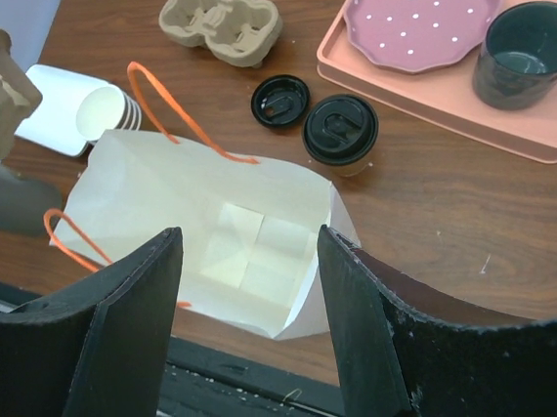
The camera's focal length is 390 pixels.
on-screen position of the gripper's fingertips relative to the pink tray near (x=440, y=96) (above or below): Below
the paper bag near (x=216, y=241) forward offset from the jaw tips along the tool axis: 9 in
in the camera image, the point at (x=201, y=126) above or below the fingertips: Above
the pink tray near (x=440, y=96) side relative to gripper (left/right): Right
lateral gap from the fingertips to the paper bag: 2 in left
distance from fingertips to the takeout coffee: 13 in
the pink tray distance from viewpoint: 20 in
